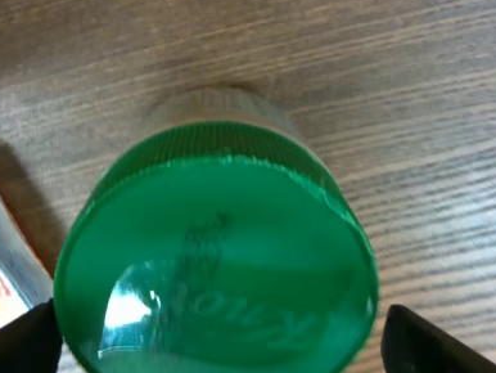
Looking through the camera, the green lid at (216, 275) is about 8 cm away.
